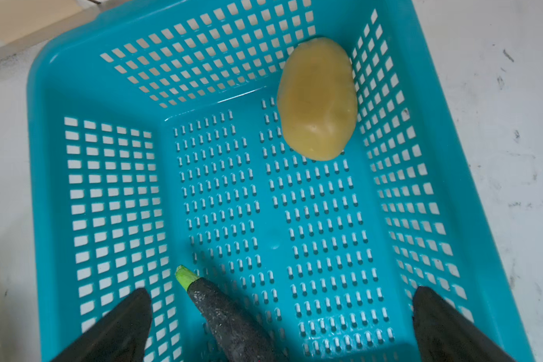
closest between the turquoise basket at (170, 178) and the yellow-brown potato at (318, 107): The yellow-brown potato.
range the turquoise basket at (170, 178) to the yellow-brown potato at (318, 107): 17.1 cm.
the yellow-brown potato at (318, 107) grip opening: 6.3 cm.
